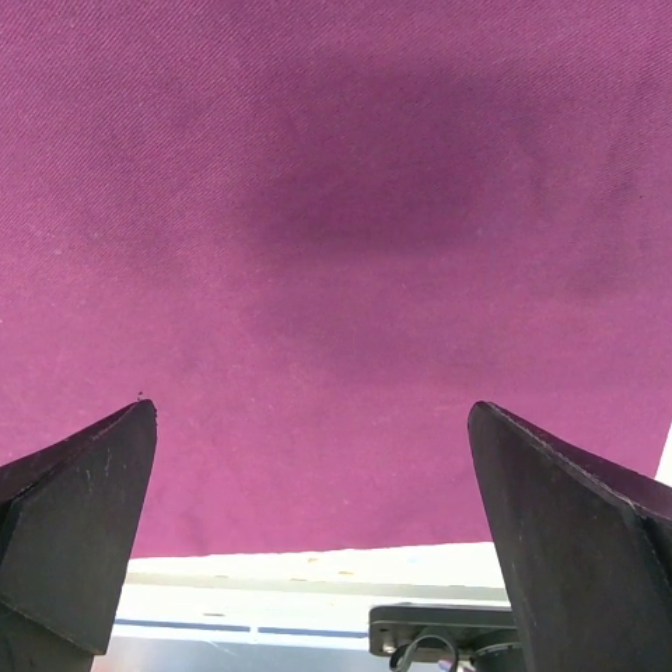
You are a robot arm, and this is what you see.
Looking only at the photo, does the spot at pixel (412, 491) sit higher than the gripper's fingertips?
No.
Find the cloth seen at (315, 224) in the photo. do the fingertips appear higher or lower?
The fingertips are lower in the photo.
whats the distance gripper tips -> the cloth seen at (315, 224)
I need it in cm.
About 5.3 cm from the cloth seen at (315, 224).
